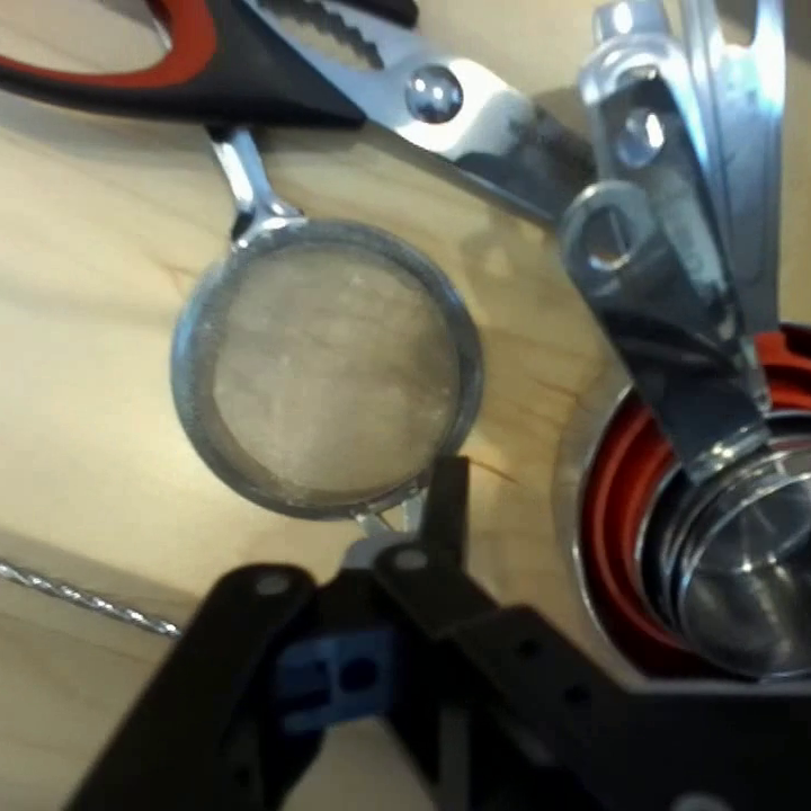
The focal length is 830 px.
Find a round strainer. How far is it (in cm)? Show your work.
Position in the image: (332, 367)
Endpoints: (210, 469), (380, 230)
Size in the image = sqrt((380 - 210)^2 + (469 - 230)^2) = 293 px
Real size: about 7.6 cm
Distance = focal length * real size / size in the image = 830 * 7.6 / 293 = 21.5 cm
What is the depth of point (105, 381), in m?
0.213
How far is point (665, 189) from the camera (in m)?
0.149
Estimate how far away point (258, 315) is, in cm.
21.0
